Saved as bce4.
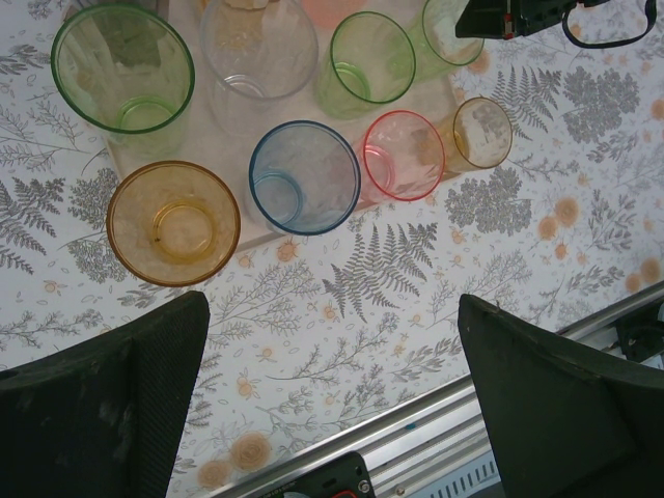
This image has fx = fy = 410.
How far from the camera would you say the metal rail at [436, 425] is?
roughly 49 cm
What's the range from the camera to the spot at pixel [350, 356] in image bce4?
roughly 45 cm
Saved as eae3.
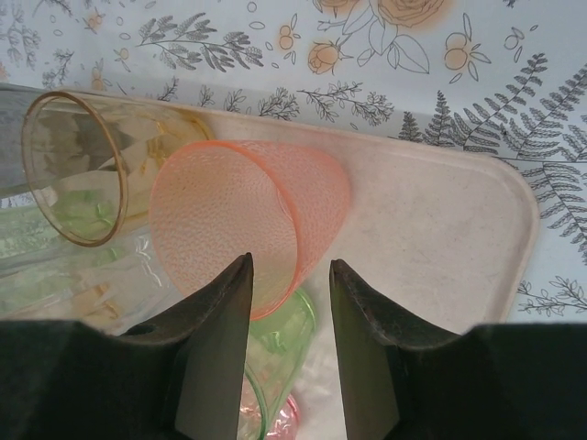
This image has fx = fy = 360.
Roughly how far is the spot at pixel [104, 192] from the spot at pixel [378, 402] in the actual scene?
roughly 21 cm
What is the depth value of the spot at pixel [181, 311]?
roughly 9 cm
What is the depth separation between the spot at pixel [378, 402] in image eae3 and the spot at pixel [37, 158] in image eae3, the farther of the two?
roughly 15 cm
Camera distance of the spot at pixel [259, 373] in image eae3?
roughly 17 cm
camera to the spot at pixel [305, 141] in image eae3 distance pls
roughly 23 cm
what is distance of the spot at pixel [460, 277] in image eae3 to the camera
roughly 20 cm
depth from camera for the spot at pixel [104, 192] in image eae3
roughly 22 cm
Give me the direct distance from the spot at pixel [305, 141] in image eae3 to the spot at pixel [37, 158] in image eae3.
roughly 16 cm
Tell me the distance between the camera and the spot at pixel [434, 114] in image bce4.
roughly 48 cm
